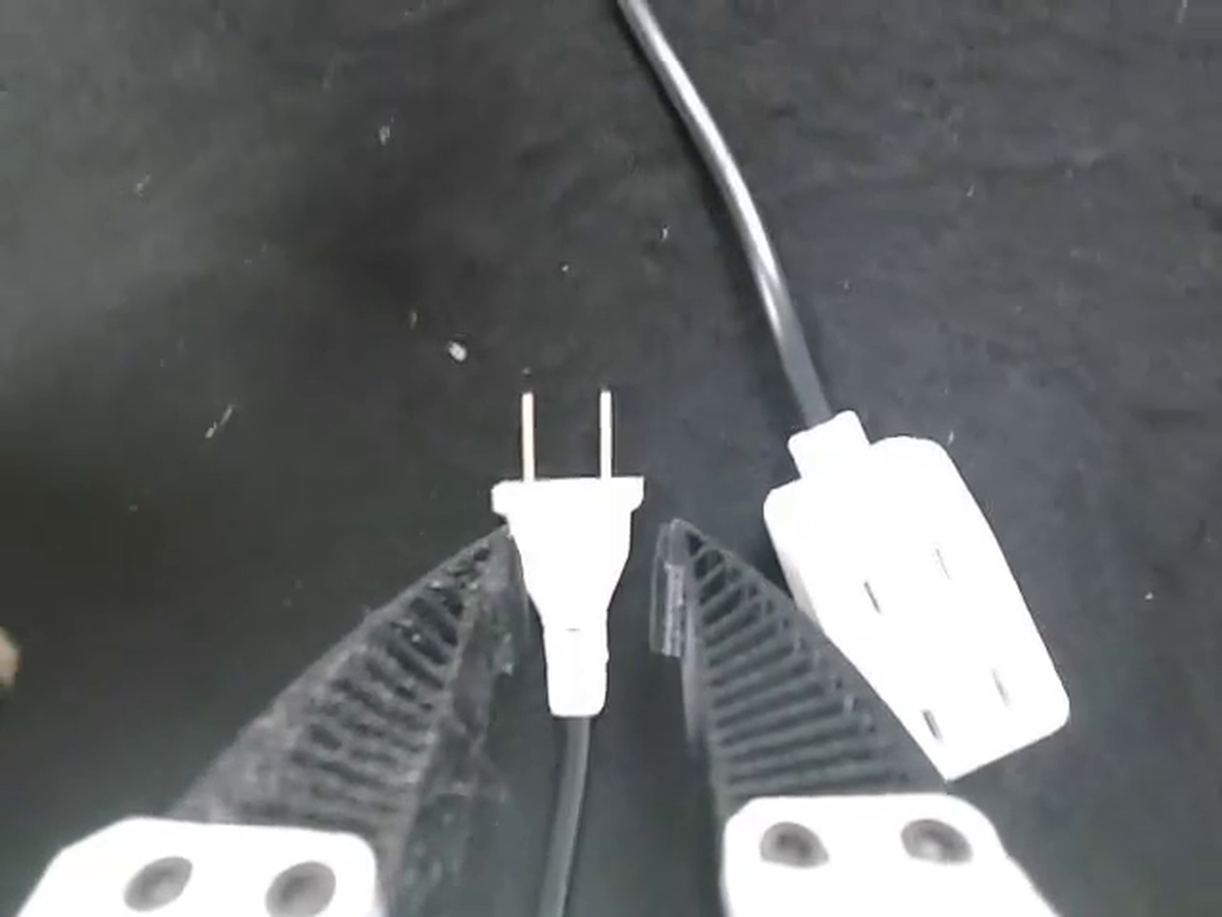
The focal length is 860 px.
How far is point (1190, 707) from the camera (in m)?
0.149
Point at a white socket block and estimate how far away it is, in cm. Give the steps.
Position in the image: (917, 595)
Opposite edges: (823, 424), (991, 761)
Apparent size = √((991 - 823)² + (761 - 424)²) = 377 px
Actual size ≈ 5.6 cm
Depth = focal length × actual size / apparent size = 860 × 5.6 / 377 = 12.8 cm
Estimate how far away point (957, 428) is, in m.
0.148
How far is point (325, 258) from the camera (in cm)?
14.9
